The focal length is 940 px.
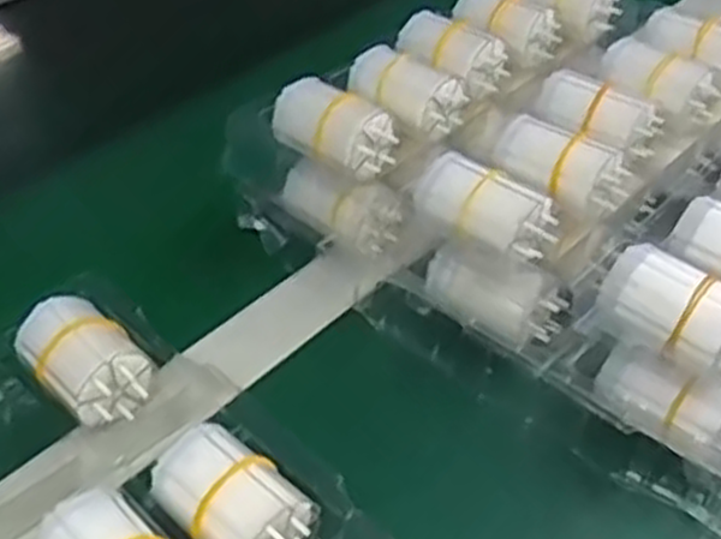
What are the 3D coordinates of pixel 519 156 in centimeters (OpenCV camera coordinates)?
(7.7, -5.5, 45.2)

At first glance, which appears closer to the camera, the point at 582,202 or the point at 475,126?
the point at 582,202

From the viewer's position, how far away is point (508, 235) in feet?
1.356

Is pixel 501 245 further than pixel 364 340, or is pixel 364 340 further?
pixel 364 340

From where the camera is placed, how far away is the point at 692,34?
0.531 meters

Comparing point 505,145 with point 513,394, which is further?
point 505,145

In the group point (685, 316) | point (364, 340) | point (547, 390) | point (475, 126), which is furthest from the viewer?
point (475, 126)

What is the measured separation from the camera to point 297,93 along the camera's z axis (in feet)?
1.571

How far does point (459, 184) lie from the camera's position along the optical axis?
1.404 ft

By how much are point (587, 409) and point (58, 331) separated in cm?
23.1

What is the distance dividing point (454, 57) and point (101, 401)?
0.273 meters

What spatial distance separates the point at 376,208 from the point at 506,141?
73mm

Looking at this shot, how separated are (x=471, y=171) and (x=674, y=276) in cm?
10.4

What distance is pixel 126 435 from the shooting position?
403 millimetres

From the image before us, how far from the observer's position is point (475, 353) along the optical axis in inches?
16.85

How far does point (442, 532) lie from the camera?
0.450m

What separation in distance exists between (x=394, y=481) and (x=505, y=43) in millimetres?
252

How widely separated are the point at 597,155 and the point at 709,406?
0.127 metres

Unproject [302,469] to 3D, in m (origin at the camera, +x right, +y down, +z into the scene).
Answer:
(-0.023, 0.078, 0.368)

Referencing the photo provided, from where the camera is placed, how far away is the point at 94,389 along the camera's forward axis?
39.2 centimetres

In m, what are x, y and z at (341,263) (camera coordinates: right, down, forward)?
(-0.010, -0.003, 0.482)

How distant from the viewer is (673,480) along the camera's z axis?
1.261 ft

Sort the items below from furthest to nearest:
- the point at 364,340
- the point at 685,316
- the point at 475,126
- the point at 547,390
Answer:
1. the point at 475,126
2. the point at 364,340
3. the point at 547,390
4. the point at 685,316
